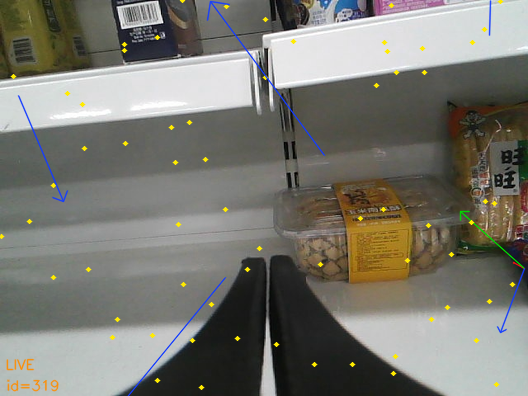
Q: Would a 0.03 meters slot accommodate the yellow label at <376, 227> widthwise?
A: no
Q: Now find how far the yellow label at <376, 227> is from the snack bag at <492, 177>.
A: approx. 0.186 meters
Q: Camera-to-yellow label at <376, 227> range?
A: approx. 0.467 meters
